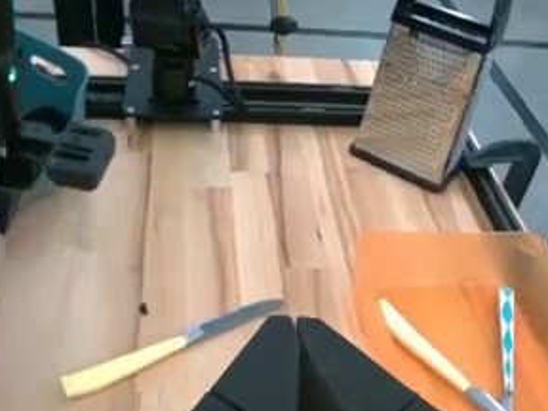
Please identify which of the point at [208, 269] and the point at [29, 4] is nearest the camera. the point at [208, 269]
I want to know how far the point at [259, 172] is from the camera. 74.2 centimeters
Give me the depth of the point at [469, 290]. 63.1 centimeters
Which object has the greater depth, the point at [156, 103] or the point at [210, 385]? the point at [156, 103]
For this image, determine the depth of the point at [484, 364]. 56.3 centimeters
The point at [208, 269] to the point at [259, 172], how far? 17.2 centimeters
